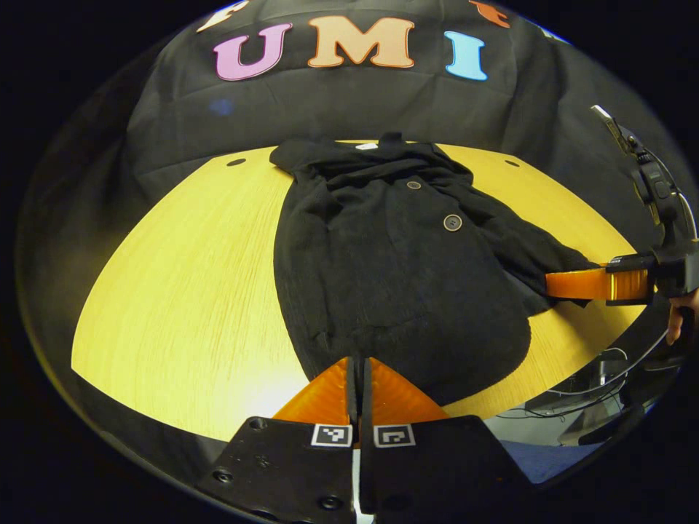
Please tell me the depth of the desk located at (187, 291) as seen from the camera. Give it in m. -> Estimated at 0.188 metres.
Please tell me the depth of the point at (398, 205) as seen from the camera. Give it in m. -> Estimated at 0.263 metres.
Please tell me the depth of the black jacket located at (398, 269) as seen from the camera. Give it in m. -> Estimated at 0.192 metres.
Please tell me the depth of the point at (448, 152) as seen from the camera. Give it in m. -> Estimated at 0.524 metres.
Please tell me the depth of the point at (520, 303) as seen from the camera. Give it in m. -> Estimated at 0.156 metres.
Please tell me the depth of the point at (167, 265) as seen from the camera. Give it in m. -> Estimated at 0.217 metres.
